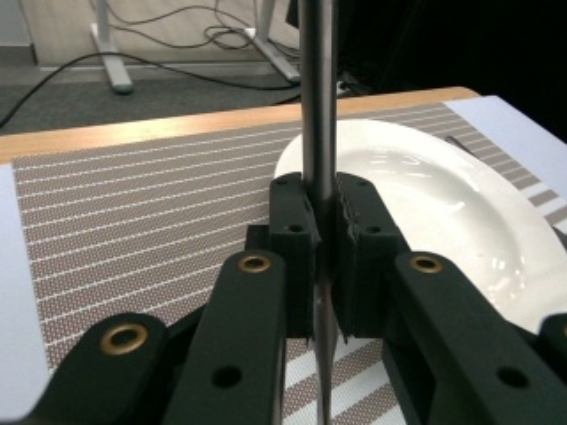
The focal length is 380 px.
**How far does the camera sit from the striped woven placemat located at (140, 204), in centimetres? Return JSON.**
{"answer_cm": 25.4}

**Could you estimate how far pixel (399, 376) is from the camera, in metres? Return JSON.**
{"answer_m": 0.075}

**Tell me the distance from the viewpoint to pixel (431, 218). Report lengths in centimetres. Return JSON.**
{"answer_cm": 30.0}

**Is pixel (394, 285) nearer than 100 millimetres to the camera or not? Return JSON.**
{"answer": true}

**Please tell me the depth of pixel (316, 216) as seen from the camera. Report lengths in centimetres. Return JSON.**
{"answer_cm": 9.9}

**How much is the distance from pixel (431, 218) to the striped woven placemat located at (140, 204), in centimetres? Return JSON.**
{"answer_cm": 21.6}

